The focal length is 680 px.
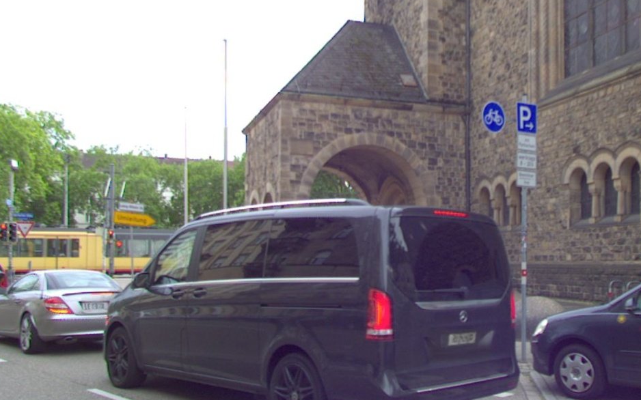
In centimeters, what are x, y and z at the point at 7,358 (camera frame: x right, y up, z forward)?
(-471, -235, 1065)

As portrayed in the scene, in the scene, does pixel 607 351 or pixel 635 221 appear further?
pixel 635 221

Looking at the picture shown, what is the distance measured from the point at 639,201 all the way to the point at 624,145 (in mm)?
1444

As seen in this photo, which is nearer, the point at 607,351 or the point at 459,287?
the point at 459,287

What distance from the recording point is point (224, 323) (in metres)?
6.00

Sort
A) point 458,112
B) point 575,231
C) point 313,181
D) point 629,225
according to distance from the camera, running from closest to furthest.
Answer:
point 629,225, point 575,231, point 313,181, point 458,112

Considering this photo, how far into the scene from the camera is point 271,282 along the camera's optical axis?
5.67m

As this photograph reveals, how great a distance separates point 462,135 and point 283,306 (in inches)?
812

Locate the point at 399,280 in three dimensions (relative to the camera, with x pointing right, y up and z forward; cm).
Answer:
(57, -56, 482)

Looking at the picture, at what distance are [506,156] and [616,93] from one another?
5.44m

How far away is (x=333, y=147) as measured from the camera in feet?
77.6

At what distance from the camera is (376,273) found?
4.78 meters

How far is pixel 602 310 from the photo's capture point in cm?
660

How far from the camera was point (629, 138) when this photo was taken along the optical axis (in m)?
16.8

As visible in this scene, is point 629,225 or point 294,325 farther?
point 629,225

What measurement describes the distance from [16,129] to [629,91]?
7059 centimetres

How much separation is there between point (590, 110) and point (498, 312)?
14480 mm

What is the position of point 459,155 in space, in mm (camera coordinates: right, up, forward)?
(5162, 1566, 24912)

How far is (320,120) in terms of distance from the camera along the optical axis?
23.6 metres

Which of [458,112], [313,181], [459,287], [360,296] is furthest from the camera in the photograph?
[458,112]

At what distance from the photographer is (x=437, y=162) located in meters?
24.7

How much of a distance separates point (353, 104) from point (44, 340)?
50.2 feet

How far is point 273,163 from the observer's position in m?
24.1
